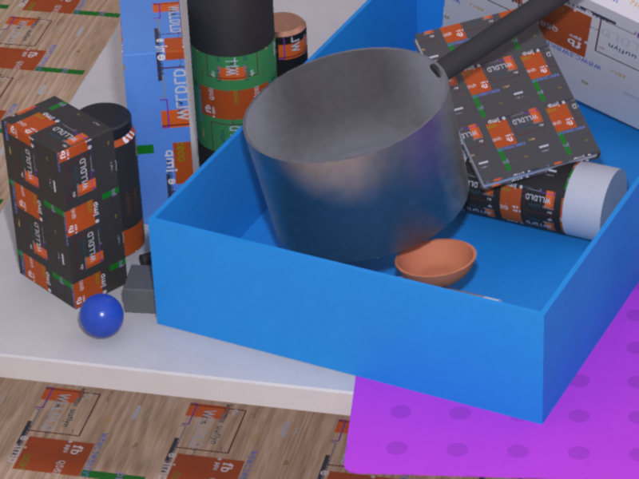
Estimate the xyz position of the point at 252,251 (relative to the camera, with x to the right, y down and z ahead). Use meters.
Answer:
(-0.062, 0.011, 2.254)

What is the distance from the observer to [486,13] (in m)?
2.570

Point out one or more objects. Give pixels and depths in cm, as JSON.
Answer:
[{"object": "bowl", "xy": [437, 261], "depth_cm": 233.5}, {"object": "pot", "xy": [360, 120], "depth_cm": 242.8}]

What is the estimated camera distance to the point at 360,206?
2.255 m

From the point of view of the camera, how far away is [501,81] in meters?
2.458

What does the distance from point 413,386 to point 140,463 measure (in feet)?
3.253

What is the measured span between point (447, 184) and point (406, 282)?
0.473 feet

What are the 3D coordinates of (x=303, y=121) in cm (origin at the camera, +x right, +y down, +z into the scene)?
(-1.6, -11.6, 241.0)

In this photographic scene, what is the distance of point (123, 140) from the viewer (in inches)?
94.08

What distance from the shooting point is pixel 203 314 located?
7.626 ft

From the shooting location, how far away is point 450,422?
7.249ft

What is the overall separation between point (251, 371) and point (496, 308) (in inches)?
10.42

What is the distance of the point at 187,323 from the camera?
92.14 inches

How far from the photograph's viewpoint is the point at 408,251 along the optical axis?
2329 millimetres

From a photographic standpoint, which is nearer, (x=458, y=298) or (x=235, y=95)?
(x=458, y=298)

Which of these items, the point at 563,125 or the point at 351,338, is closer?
the point at 351,338

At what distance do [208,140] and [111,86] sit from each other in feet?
0.818

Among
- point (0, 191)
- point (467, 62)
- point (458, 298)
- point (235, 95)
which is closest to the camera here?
point (458, 298)
